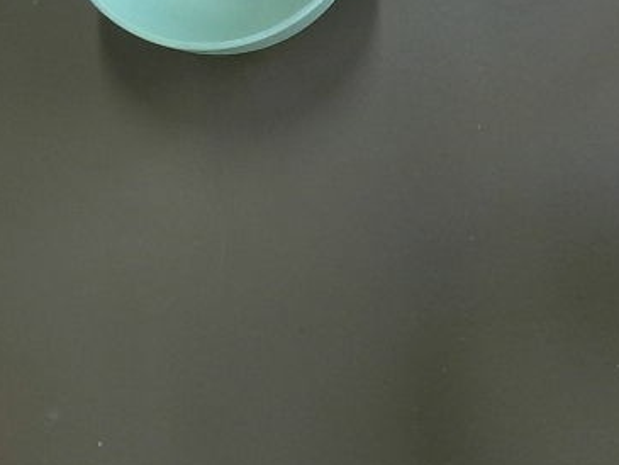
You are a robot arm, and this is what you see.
Report the depth value at pixel x=211, y=445. (Unit: cm) Just the number.
36.8
What's the distance from my viewpoint to pixel x=460, y=53? (Unit: cm) Just the number.
35.6
quick q: pixel x=441, y=411 under 50 cm from the cam?
yep
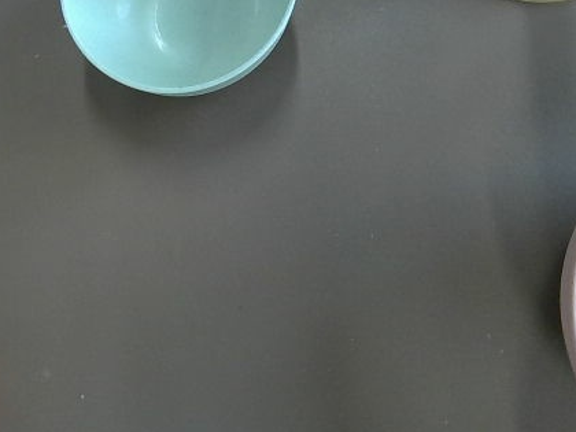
Report the depth value at pixel x=495, y=74. (Unit: cm) Just the number.
37.8
What's the distance from my viewpoint to pixel x=210, y=358? (Unit: cm) Just the number.
37.7
quick q: pixel x=45, y=96 under 20 cm from the cam?
nope
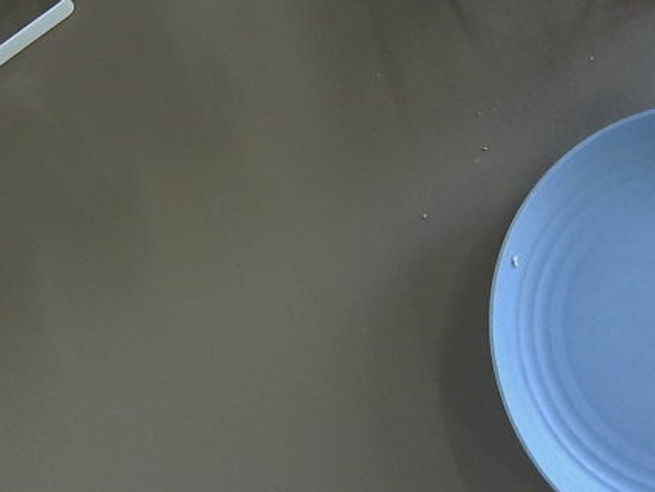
Report the depth value at pixel x=297, y=405. (Unit: cm) Just the number.
36.7
What's the distance from my viewpoint to pixel x=435, y=20? (Unit: cm) Just the number.
39.1
quick q: pixel x=495, y=216 under 20 cm from the cam?
nope
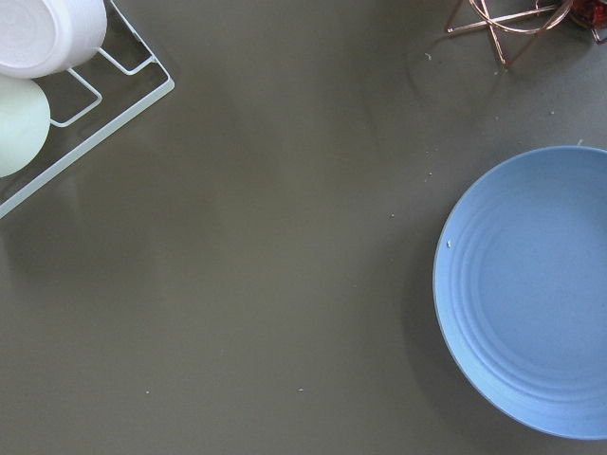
Report the depth value at pixel x=467, y=76. (Unit: cm) Just the number.
38.7
What's the distance from my viewpoint to pixel x=241, y=389? (Unit: cm) Just the number.
35.8
quick q: pixel x=52, y=223 under 70 cm from the cam?
yep
